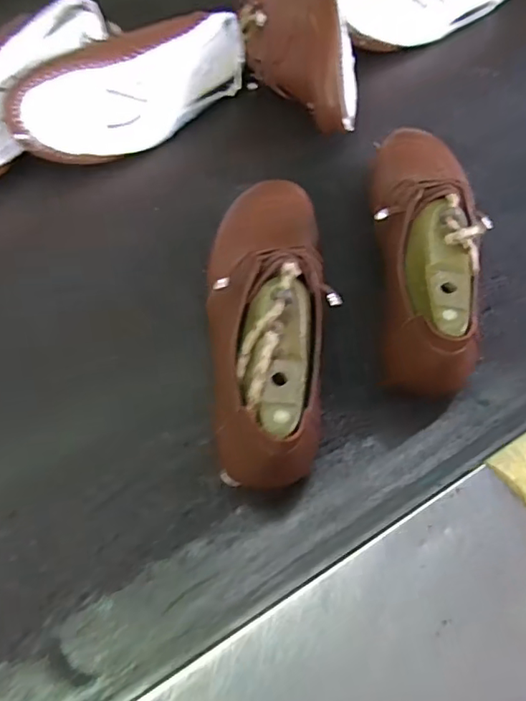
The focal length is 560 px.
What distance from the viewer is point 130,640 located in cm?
31.7

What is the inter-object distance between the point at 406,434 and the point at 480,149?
31.8 centimetres

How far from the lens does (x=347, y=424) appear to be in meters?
0.391

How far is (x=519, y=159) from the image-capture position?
54.3cm

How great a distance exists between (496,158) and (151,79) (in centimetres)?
32.7

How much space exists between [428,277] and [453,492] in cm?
13.5

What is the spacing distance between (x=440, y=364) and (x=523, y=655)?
0.166 meters

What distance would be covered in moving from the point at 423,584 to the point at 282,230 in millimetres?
264

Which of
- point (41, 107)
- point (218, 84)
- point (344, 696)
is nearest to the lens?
point (344, 696)

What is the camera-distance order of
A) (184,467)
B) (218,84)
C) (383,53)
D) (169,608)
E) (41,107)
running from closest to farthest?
1. (169,608)
2. (184,467)
3. (41,107)
4. (218,84)
5. (383,53)

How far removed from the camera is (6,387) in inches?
15.28

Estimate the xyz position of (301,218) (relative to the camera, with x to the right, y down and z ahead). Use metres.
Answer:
(0.029, -0.100, 0.432)

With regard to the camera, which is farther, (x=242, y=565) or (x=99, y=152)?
(x=99, y=152)

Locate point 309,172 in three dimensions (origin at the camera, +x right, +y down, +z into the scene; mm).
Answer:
(41, -160, 509)

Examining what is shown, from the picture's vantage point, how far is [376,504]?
355 millimetres

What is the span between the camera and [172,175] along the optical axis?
0.510 meters

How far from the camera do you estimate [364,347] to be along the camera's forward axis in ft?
1.401

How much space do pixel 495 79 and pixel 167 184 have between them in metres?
0.376

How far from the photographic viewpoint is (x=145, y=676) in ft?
1.004

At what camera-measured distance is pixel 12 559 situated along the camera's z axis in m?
0.334

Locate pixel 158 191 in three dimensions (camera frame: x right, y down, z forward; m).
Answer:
(-0.091, -0.139, 0.497)

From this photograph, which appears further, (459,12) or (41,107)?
(459,12)

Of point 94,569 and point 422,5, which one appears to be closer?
point 94,569
